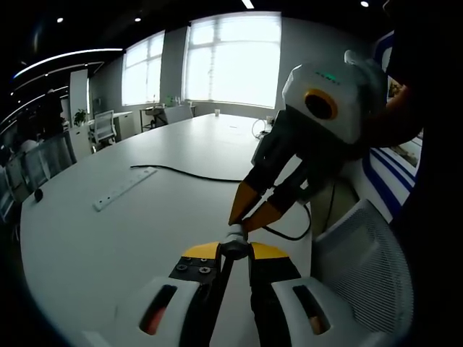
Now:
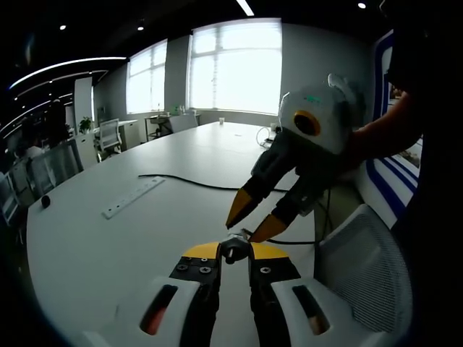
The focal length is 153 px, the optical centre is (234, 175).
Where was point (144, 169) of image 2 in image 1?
[137, 160]
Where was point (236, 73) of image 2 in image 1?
[233, 65]
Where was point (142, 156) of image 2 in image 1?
[135, 147]
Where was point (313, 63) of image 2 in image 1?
[312, 58]
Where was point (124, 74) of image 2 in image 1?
[120, 65]
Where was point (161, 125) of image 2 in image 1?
[156, 116]
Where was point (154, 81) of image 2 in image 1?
[150, 72]
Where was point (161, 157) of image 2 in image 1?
[155, 147]
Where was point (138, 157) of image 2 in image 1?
[131, 148]
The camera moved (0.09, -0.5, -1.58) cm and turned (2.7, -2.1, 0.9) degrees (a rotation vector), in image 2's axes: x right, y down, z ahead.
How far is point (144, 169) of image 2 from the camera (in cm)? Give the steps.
Match in image 1: (137, 160)
Lens distortion: too large to triangulate
Depth ≈ 65.3 cm
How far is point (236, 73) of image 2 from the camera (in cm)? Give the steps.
Match in image 1: (233, 65)
Lens distortion: too large to triangulate
Depth ≈ 213.1 cm
